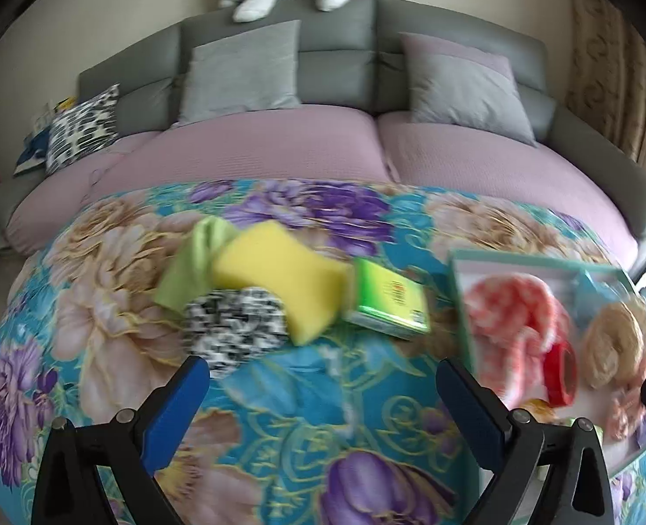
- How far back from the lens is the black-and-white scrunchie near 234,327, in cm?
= 15.5
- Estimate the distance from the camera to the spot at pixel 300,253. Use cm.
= 21.3
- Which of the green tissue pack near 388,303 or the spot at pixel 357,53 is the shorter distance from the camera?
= green tissue pack near 388,303
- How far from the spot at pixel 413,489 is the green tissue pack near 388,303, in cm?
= 13.2
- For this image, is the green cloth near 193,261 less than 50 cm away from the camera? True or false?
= True
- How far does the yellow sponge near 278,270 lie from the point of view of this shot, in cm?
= 19.6
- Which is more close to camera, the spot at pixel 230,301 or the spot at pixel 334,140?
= spot at pixel 230,301
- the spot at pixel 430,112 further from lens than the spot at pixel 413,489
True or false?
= True
